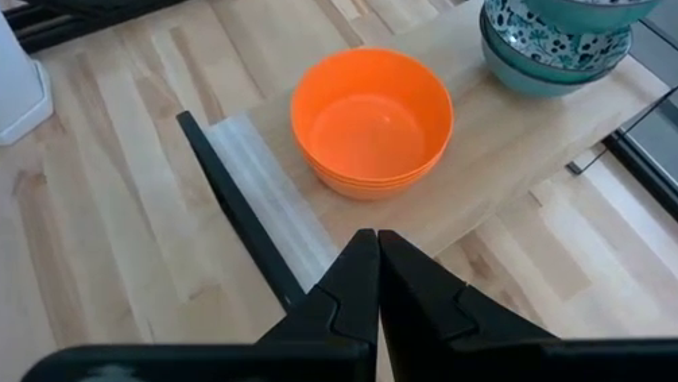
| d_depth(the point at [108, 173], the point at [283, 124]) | 14.2 centimeters |
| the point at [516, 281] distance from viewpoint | 47.7 centimeters |
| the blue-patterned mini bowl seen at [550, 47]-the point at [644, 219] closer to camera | The blue-patterned mini bowl seen at [550, 47] |
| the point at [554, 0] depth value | 29.3 centimeters |
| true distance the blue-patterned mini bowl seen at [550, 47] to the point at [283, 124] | 22.3 centimeters |
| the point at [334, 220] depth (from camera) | 34.7 centimeters |
